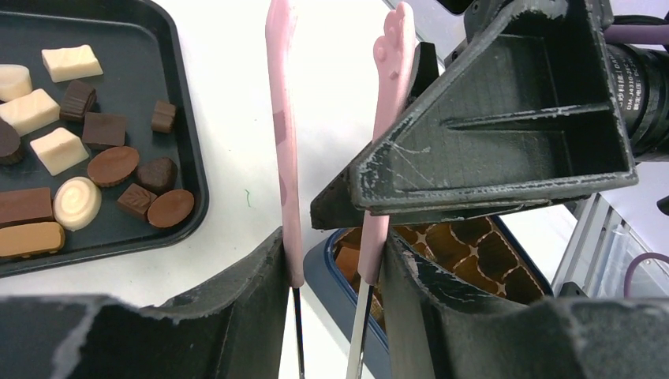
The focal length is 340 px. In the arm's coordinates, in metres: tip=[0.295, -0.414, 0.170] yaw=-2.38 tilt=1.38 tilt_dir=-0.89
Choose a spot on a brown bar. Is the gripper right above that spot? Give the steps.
Brown bar: at (26, 208)
Where the gripper would land: (335, 233)
Gap right in the picture ≈ -0.163 m
Gap up in the picture ≈ 0.041 m
Picture right, in the arm's axes = (cos(yaw), sin(yaw)) = (cos(-2.38), sin(-2.38)) = (-0.724, -0.690)
Picture up, in the arm's axes = (-sin(yaw), cos(yaw)) = (0.690, -0.724)
Move = gap right × picture right + gap up × picture up = -0.163 × (-0.724, -0.690) + 0.041 × (0.690, -0.724) = (0.146, 0.083) m
New position = tip + move = (0.295, -0.414) + (0.146, 0.083) = (0.441, -0.331) m
Length of the move = √(0.146² + 0.083²) = 0.168 m
Lined up (within 0.02 m)? 0.168 ≥ 0.02, so no
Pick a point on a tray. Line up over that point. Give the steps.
Tray: at (126, 28)
Where the gripper would land: (335, 233)
Gap right in the picture ≈ -0.154 m
Gap up in the picture ≈ 0.233 m
Picture right, in the arm's axes = (cos(yaw), sin(yaw)) = (cos(-2.38), sin(-2.38)) = (-0.724, -0.690)
Picture up, in the arm's axes = (-sin(yaw), cos(yaw)) = (0.690, -0.724)
Move = gap right × picture right + gap up × picture up = -0.154 × (-0.724, -0.690) + 0.233 × (0.690, -0.724) = (0.272, -0.062) m
New position = tip + move = (0.295, -0.414) + (0.272, -0.062) = (0.567, -0.476) m
Length of the move = √(0.272² + (-0.062)²) = 0.279 m
Lined up before the move (within 0.02 m)? 0.279 ≥ 0.02, so no
